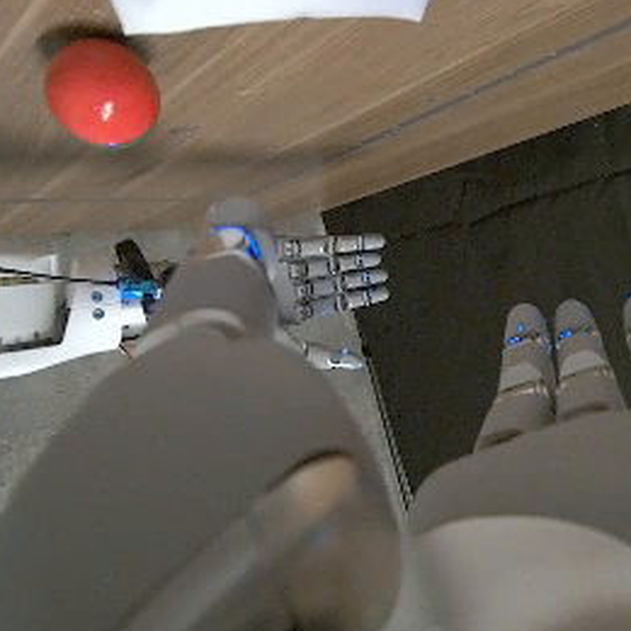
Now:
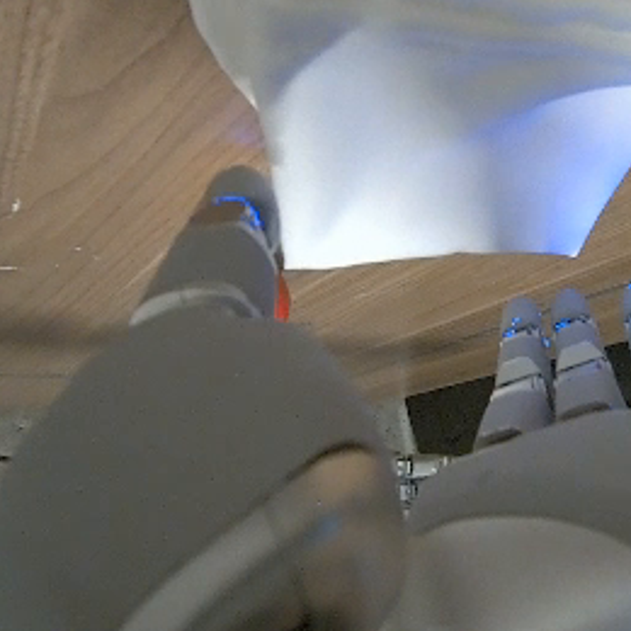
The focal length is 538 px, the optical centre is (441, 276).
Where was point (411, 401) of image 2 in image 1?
[327, 216]
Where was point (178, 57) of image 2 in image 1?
out of view
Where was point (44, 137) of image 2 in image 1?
out of view
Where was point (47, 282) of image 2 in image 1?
out of view
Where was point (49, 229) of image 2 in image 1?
out of view
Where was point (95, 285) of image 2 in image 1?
out of view
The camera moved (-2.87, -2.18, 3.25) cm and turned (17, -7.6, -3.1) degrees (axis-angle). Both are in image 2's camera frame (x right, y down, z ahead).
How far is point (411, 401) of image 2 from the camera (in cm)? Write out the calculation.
In image 1: (327, 216)
Lens distortion: small, but non-square pixels can throw off triangulation
Estimated depth ≈ 118.4 cm
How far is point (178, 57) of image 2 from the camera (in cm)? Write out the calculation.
In image 1: out of view, so can't triangulate
Estimated depth ≈ 17.9 cm
